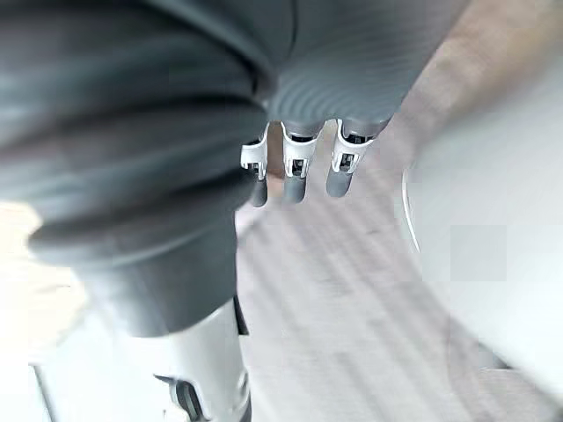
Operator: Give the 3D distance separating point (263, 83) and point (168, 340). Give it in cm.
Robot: 6.6 centimetres
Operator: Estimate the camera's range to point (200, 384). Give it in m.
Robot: 0.070 metres
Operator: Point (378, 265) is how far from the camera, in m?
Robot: 0.547 metres
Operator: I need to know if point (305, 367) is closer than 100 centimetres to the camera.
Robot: yes
